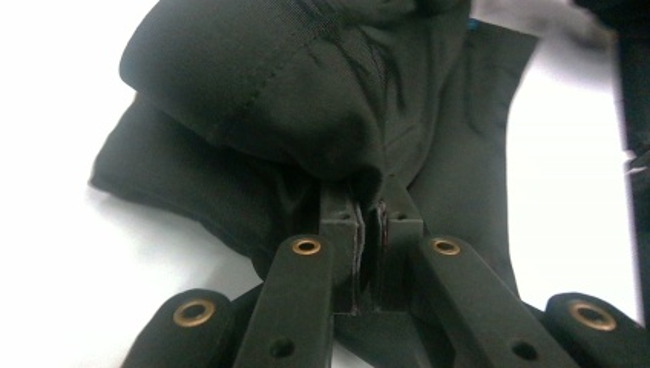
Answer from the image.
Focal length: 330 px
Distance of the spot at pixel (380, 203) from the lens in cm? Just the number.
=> 8.7
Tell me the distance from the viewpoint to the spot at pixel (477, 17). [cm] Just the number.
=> 22.4
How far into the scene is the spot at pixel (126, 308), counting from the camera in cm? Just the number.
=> 9.7
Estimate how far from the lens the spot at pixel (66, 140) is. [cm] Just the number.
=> 11.2
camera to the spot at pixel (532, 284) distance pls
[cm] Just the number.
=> 13.8
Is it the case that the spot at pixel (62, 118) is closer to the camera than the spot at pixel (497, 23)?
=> yep
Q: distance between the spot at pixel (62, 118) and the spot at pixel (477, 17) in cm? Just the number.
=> 24.1
